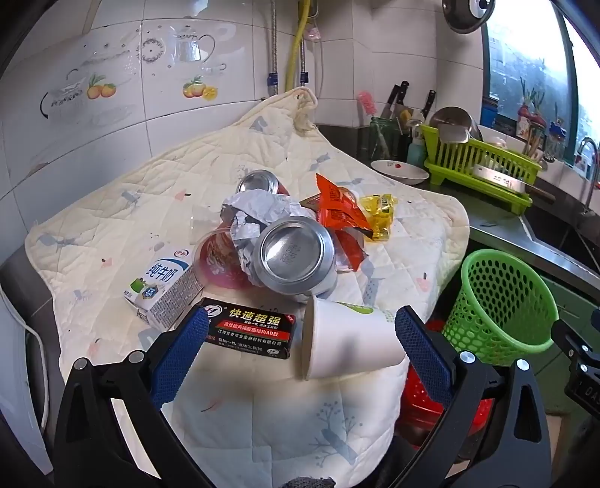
Tell me which of the quilted cream cloth located at 233,409 and the yellow wrapper located at 381,212 is more distant from the lens.
the yellow wrapper
Compare the depth of the orange wrapper located at 339,208 and the silver-blue can located at 294,255. Which is farther?
the orange wrapper
How far is the black glue box located at 249,332 from where the picture was taken?
about 20.5 cm
Which object lies further away from the lens, the white paper cup located at 349,340 or the milk carton located at 163,287?
the milk carton
To pick up the silver-blue can located at 294,255, how wide is it across?
about 6.5 cm
